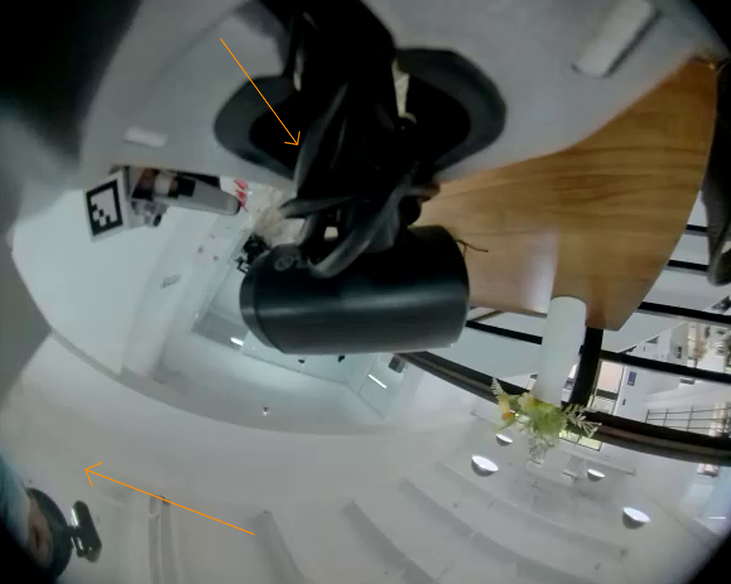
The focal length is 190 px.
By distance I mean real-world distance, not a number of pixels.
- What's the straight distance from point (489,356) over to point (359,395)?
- Straight line: 303.9 cm.
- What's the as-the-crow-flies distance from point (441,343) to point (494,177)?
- Close to 25.6 cm.
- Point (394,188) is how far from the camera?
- The depth is 7.2 cm.
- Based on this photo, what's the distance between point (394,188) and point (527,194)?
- About 26.7 cm.
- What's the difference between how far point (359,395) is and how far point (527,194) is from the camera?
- Point (359,395) is 369.6 cm farther back.
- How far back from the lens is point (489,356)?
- Point (489,356) sits about 173.7 cm away.
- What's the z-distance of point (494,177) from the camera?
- That's 20.8 cm.
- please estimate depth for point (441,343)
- About 10.3 cm.
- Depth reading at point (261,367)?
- That's 307.2 cm.
